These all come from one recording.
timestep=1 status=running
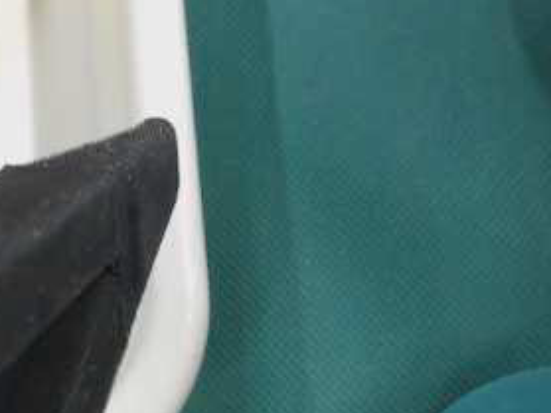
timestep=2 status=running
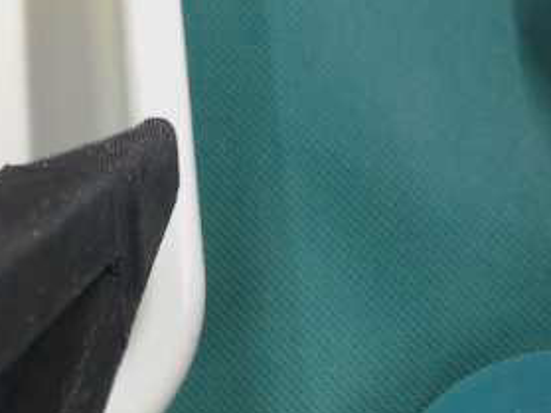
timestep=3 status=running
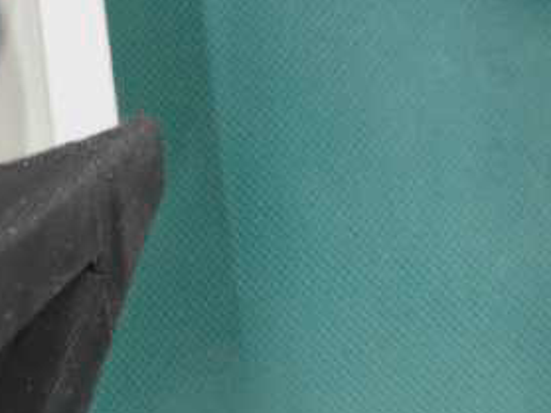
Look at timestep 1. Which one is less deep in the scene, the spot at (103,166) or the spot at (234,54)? The spot at (103,166).
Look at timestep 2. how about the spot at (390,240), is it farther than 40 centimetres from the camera No.
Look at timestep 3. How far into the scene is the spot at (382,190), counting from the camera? 24.0 centimetres.
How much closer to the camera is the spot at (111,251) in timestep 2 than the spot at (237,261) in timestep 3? 9.2 centimetres.
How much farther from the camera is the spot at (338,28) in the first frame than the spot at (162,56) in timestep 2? 3.9 centimetres.
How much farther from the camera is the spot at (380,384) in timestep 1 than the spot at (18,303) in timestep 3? 12.3 centimetres.
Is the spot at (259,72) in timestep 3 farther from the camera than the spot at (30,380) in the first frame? Yes.
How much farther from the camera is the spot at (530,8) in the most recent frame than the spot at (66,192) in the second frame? 10.3 centimetres.
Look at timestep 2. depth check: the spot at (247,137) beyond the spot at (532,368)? Yes.
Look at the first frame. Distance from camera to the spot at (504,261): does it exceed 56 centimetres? No.
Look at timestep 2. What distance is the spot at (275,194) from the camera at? 25.8 centimetres.
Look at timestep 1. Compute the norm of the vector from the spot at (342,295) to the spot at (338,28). 5.7 centimetres.
